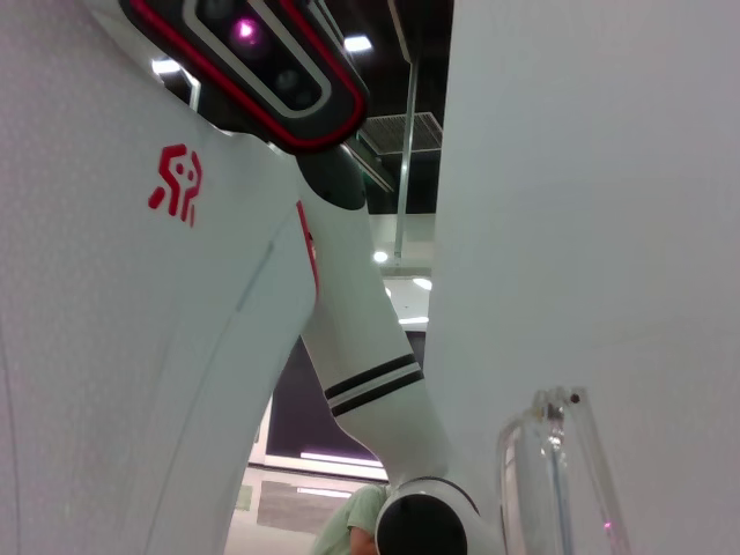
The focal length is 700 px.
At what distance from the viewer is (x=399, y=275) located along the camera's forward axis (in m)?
3.189

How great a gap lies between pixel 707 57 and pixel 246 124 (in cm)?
64.1

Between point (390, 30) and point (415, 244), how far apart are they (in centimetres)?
105.9

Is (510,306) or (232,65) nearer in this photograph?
(232,65)

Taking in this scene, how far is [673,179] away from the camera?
0.754 metres

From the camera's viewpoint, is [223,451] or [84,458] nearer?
[84,458]

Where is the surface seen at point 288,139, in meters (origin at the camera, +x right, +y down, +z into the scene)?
(-0.040, -0.063, 0.311)

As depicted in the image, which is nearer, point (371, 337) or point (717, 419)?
point (371, 337)

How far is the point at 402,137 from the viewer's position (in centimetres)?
366.2

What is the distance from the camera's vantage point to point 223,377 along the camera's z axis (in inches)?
12.72

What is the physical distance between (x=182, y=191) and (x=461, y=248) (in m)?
0.582

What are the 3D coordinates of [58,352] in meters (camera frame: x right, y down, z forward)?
(-0.101, 0.023, 0.223)

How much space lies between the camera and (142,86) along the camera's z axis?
0.822 feet

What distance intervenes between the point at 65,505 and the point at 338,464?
4.608 m

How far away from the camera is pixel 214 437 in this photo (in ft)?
1.047

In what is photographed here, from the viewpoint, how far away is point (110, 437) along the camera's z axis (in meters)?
0.250

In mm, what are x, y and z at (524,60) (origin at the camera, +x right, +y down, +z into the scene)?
(176, -264, 846)

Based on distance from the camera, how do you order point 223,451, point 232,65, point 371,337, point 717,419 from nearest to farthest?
point 232,65 → point 223,451 → point 371,337 → point 717,419

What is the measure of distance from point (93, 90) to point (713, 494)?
669mm

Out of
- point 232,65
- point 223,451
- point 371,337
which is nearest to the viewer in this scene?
point 232,65

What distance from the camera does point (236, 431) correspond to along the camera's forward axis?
0.341 metres

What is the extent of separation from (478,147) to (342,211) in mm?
412

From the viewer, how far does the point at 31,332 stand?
21.4cm
